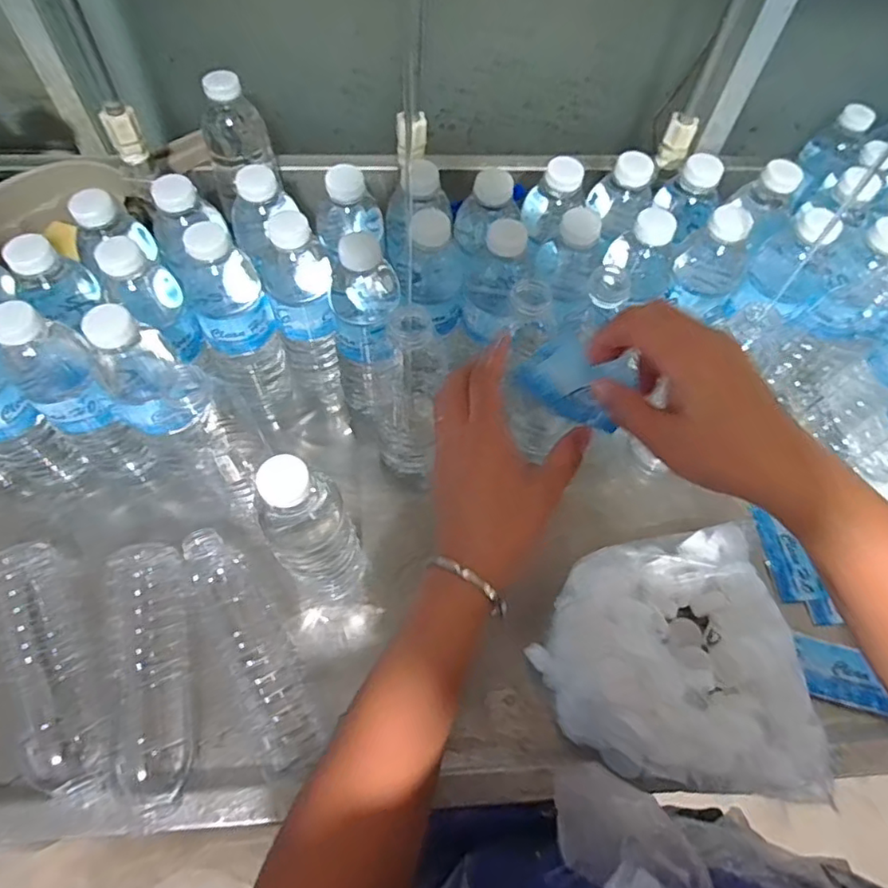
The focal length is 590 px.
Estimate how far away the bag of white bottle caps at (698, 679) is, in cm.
47.0
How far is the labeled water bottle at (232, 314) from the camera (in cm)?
53.0
